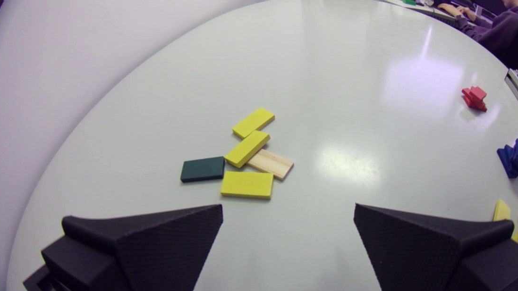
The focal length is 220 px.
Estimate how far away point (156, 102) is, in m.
0.274
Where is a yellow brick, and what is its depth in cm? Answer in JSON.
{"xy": [249, 146], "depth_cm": 18.9}
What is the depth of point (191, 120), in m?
0.235
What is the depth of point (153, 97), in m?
0.285
